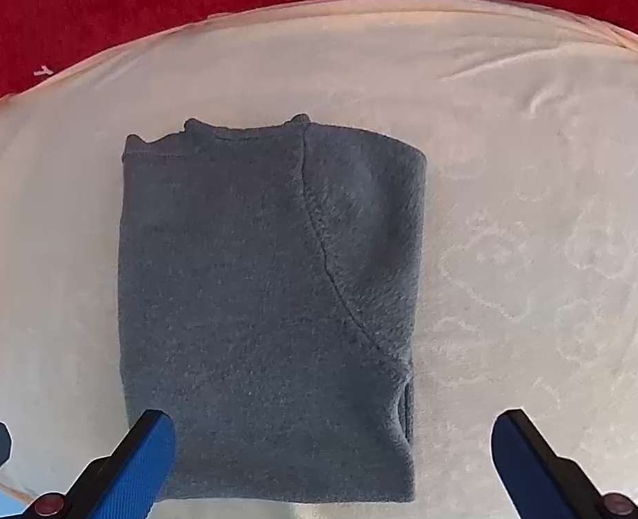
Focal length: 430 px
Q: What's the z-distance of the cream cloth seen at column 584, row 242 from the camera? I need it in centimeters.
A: about 30.4 cm
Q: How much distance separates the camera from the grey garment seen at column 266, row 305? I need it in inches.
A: about 10.8 in
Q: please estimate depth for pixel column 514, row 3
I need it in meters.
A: about 0.374 m
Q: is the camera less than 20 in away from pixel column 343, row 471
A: yep
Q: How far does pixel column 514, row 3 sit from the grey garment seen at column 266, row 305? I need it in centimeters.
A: about 41.1 cm
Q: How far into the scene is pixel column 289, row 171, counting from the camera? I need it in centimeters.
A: about 29.8 cm
